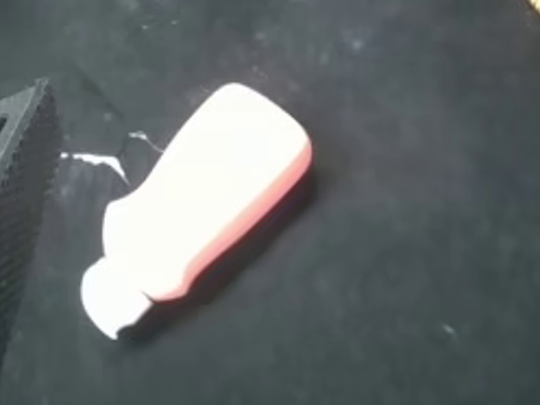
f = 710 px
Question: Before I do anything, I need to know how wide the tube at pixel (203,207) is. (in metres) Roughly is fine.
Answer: 0.05 m

